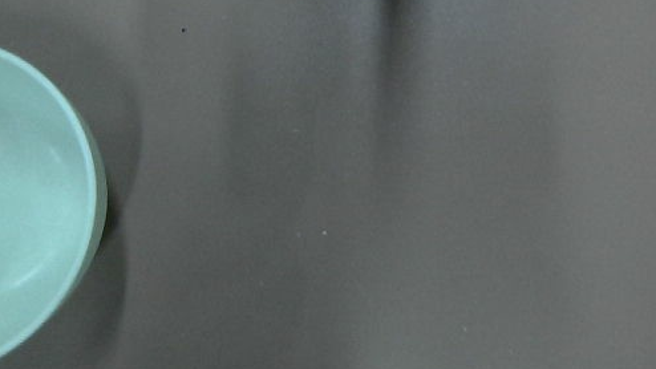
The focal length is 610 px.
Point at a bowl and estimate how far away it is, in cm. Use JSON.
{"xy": [31, 183], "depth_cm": 30.0}
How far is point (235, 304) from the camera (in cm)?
30.0
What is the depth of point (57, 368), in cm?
29.3
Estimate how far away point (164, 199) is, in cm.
30.5
